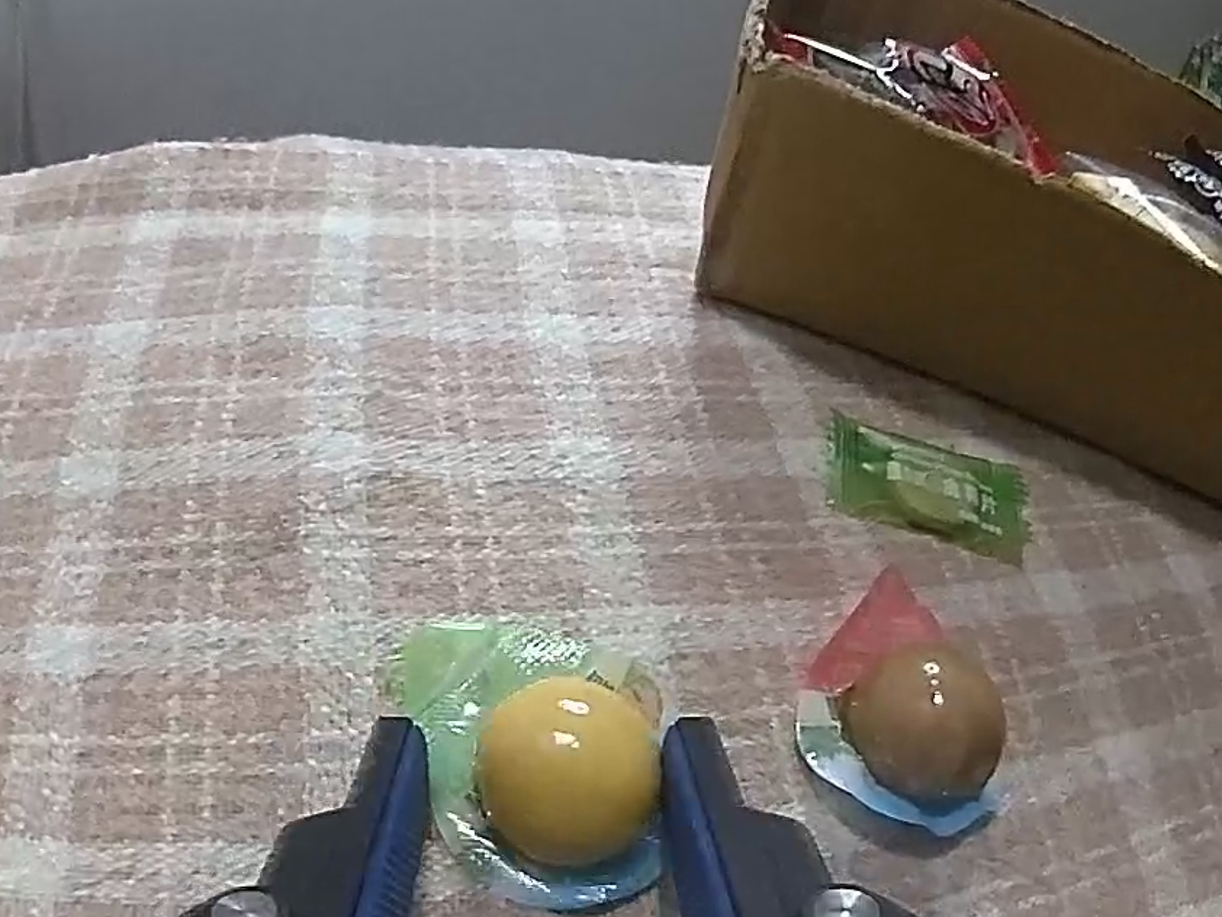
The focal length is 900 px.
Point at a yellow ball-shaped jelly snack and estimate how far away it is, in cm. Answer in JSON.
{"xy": [565, 769], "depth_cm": 11.6}
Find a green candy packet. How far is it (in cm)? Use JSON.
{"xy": [904, 482], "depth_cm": 17.5}
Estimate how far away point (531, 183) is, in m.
0.231
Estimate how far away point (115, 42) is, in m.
0.538
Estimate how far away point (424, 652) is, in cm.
14.3
